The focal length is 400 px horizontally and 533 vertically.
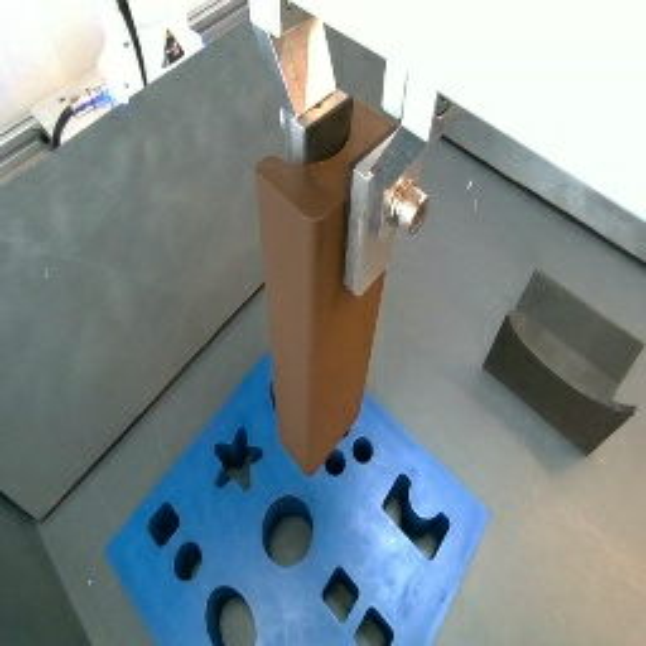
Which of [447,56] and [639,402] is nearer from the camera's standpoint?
[447,56]

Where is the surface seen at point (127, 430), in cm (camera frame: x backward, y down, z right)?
(-42.5, 8.5, -20.3)

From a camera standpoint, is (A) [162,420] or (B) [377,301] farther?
(A) [162,420]

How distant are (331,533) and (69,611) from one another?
0.239m

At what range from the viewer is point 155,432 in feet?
1.389

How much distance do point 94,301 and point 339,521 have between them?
0.270 m

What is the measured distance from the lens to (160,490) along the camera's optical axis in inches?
13.63

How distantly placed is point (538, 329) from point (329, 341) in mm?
384

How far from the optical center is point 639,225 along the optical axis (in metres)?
0.494

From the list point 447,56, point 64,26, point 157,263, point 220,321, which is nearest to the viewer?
point 447,56

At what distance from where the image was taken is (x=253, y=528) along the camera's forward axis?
32.9 cm

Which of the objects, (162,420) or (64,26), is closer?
(162,420)

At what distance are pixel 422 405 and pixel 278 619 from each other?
21.8 cm

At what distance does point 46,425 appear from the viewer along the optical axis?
365mm

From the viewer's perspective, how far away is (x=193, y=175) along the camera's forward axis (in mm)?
410

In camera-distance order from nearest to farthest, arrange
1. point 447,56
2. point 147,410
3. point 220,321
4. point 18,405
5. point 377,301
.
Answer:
point 447,56
point 377,301
point 18,405
point 147,410
point 220,321

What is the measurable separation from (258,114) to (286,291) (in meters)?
0.341

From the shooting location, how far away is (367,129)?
0.474ft

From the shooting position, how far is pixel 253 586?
0.310 m

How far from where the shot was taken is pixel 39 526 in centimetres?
38.5

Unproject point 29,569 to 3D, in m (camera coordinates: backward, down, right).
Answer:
(-0.340, 0.158, -0.248)

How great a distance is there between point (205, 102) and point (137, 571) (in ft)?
1.091

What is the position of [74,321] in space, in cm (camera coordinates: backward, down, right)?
(-36.1, -0.3, -22.2)
